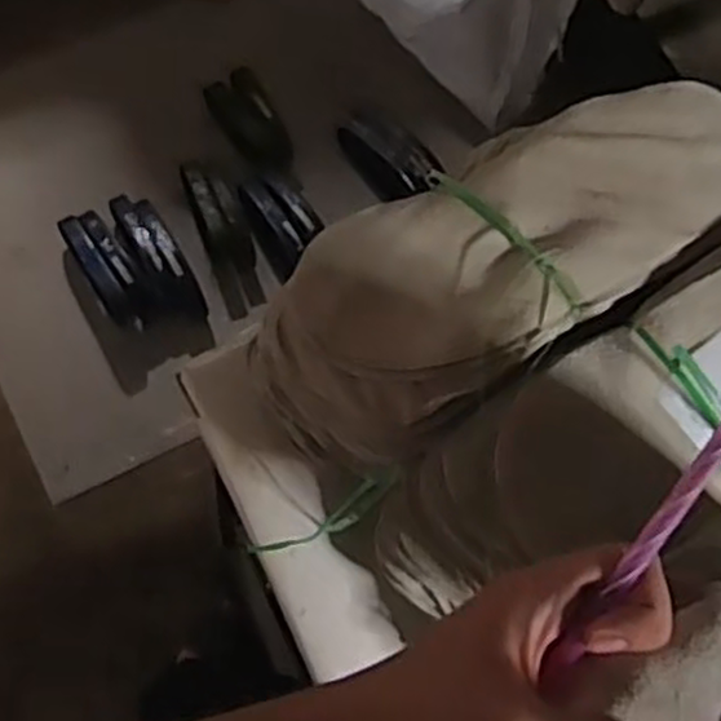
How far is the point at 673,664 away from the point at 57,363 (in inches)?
54.34

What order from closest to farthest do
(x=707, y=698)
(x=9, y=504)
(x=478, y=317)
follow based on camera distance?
(x=707, y=698), (x=478, y=317), (x=9, y=504)

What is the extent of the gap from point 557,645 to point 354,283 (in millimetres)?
228

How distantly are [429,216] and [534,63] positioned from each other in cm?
137.4

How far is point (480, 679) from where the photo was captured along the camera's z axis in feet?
1.018

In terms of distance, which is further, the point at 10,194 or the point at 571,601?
the point at 10,194

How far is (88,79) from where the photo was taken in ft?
5.788

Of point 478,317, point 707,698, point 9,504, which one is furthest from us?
point 9,504

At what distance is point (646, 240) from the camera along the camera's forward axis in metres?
0.518

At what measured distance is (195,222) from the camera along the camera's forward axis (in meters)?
1.660

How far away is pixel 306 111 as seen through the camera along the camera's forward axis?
1.799 m

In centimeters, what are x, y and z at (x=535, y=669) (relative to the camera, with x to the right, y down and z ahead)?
(5.9, 10.6, 32.2)

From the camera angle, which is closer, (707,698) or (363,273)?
(707,698)

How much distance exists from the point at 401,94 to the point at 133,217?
57.4 cm

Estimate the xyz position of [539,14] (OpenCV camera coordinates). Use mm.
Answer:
(323, -632, 1710)

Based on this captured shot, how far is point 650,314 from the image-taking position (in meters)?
0.505

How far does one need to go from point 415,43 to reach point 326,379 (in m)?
1.424

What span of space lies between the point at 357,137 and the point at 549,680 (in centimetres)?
156.4

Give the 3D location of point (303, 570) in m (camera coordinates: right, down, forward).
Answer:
(-0.040, 0.143, 0.622)

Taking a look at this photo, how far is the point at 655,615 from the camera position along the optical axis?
0.326 metres

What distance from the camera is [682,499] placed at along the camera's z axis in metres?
0.328

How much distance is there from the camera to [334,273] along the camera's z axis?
1.641 ft

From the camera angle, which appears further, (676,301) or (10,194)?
(10,194)
